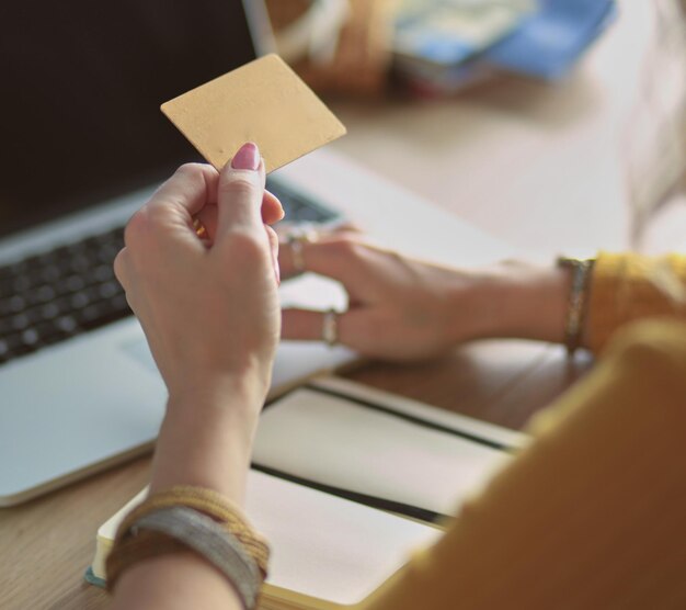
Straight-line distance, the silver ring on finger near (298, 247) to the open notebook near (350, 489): 17 centimetres.
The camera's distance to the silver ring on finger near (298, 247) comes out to 84 centimetres.
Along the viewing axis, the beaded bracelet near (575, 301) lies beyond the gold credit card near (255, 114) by 17 centimetres.
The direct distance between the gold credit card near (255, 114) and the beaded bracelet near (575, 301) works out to 26 centimetres.
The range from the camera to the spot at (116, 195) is 94 centimetres.
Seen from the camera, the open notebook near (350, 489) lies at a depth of 73 centimetres.
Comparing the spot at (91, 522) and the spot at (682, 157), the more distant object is the spot at (682, 157).
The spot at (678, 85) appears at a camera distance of 100 centimetres.
